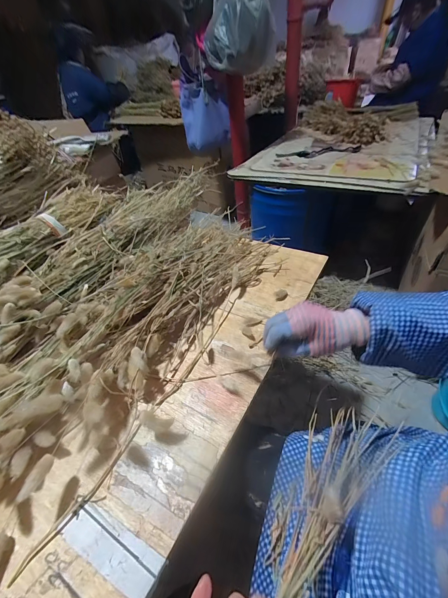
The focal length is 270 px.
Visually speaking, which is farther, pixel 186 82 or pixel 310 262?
pixel 186 82

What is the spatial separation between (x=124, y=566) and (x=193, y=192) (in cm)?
72.1

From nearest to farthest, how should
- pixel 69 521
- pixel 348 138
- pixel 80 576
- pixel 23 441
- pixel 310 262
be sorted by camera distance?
pixel 80 576 < pixel 69 521 < pixel 23 441 < pixel 310 262 < pixel 348 138

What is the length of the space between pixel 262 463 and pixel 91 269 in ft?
1.401

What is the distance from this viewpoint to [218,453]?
1.025 ft

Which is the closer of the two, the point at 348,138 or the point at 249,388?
the point at 249,388

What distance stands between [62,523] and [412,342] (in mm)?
462

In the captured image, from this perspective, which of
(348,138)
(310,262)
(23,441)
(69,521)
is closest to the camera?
(69,521)

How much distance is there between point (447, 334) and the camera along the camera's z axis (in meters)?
0.329

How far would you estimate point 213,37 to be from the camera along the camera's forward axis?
111.6 cm

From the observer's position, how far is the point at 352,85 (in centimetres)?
160.4

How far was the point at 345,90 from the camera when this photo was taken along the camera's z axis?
158.0 centimetres

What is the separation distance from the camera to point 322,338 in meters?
0.348

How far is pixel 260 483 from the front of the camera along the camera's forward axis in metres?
0.352

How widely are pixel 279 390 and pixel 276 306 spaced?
0.567 meters

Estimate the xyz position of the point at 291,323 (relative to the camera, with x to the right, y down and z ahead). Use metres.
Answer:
(0.091, 0.036, 0.351)

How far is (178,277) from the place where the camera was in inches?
18.88

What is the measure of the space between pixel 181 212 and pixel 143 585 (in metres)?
0.660

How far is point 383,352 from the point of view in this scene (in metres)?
0.350

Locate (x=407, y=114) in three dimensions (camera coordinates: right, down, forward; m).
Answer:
(1.011, -0.999, 1.516)

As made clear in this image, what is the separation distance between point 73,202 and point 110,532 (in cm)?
63.0

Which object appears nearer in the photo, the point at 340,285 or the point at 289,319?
the point at 289,319

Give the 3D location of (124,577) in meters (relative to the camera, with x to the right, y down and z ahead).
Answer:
(-0.095, 0.268, 0.241)
